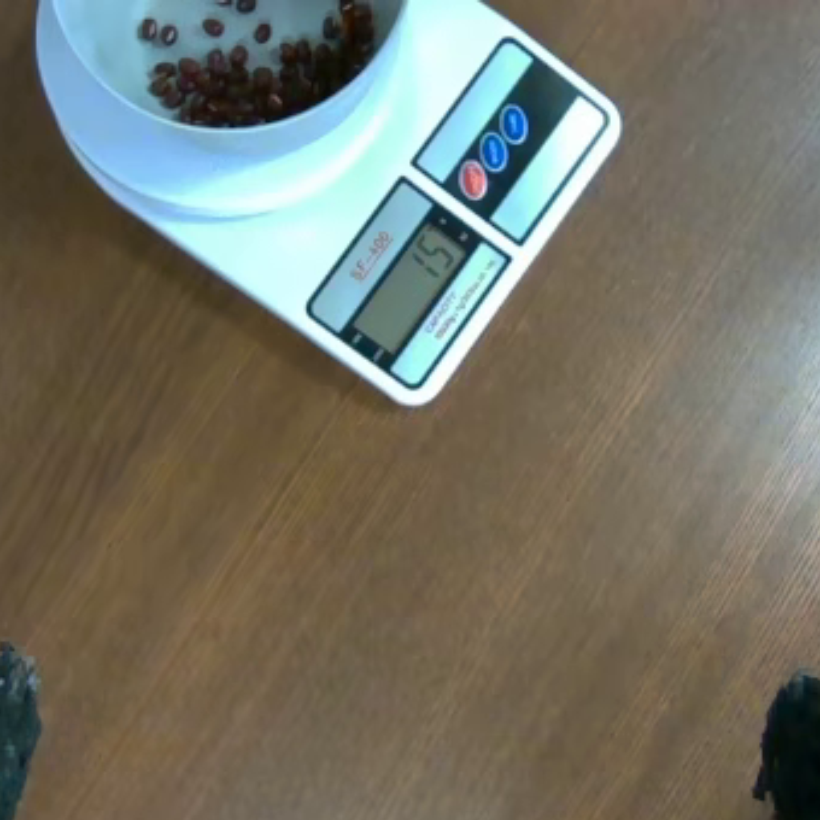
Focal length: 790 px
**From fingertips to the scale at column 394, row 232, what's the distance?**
24.6 cm

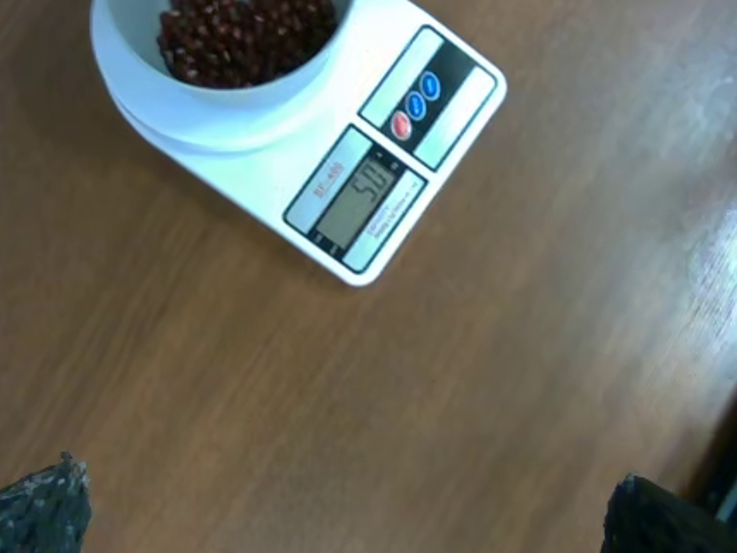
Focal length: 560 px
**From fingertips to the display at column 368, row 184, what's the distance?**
24.3 cm

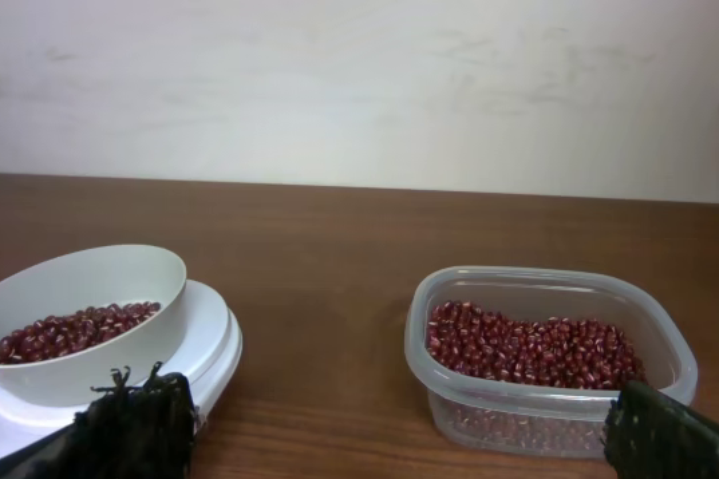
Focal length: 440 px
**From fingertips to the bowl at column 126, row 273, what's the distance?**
30.4 cm

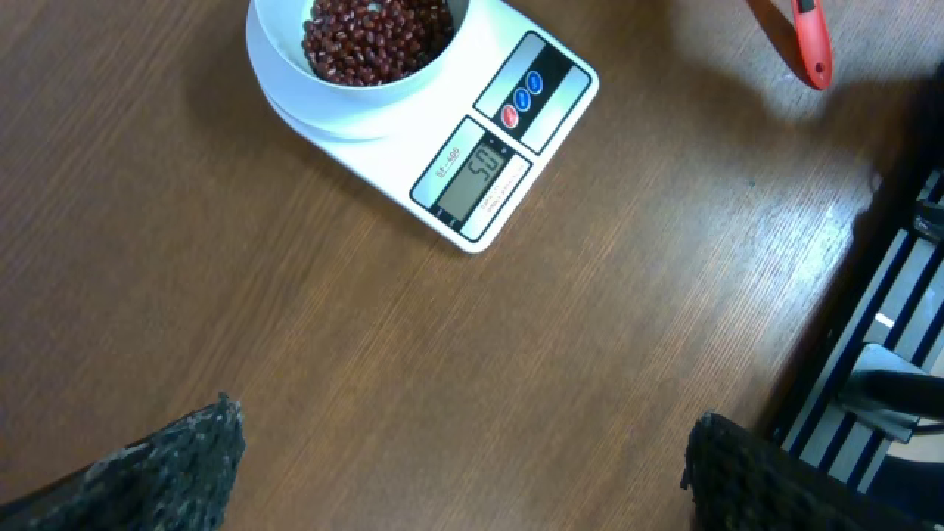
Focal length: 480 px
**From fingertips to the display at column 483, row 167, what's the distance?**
24.5 cm

